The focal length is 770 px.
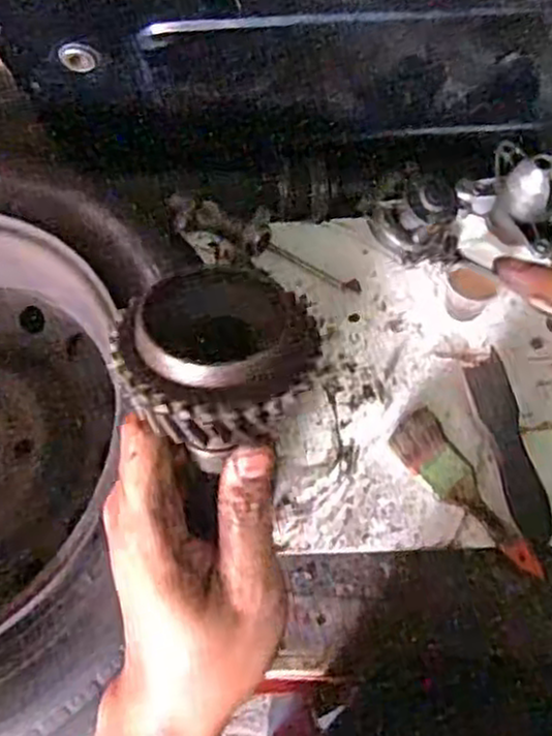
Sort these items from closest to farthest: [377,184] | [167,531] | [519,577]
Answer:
[167,531], [519,577], [377,184]

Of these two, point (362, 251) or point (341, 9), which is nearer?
point (341, 9)

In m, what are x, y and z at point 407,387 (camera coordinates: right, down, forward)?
(0.135, 0.018, 0.794)

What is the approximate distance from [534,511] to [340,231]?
344 millimetres

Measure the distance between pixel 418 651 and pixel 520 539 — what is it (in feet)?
0.46

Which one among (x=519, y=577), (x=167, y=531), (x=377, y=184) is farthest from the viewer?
(x=377, y=184)

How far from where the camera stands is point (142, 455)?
0.935 feet

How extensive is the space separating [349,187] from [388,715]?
1.673ft

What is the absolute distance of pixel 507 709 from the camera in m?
0.72

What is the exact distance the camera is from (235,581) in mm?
299

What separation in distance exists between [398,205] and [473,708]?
48.4 centimetres

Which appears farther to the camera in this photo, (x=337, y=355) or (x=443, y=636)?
(x=337, y=355)

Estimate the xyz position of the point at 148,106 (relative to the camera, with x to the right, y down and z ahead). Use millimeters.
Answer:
(-129, -263, 754)

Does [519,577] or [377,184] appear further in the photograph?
[377,184]

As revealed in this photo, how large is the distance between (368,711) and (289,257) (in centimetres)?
44.4

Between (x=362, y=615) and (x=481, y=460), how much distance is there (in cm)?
18.3

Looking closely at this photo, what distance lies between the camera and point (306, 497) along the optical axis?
777mm

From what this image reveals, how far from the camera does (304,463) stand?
0.79 m

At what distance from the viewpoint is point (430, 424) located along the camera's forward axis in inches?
30.45

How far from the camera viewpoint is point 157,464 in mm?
288

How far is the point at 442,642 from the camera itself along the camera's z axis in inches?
29.13

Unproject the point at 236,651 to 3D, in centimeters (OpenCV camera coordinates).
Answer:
(-1.4, 10.3, 30.2)

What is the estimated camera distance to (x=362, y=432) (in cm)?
78.8
